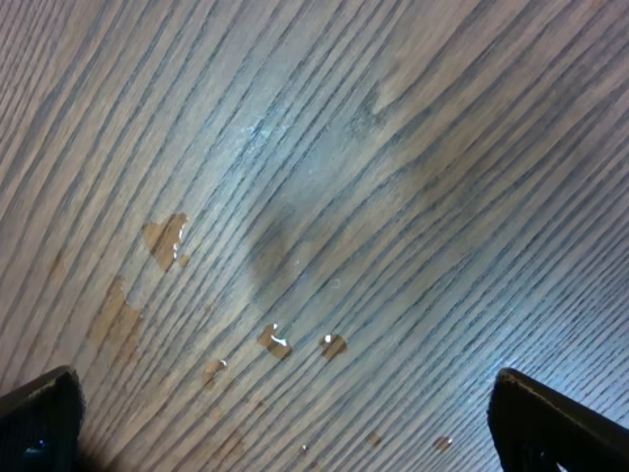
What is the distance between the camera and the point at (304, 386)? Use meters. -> about 0.195 m
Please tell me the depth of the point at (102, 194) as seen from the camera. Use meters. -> about 0.189 m
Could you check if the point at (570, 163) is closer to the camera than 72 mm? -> no
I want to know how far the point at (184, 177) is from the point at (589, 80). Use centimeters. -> about 16.1 cm
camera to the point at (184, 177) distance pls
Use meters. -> about 0.183 m
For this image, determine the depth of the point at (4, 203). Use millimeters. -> about 197 mm
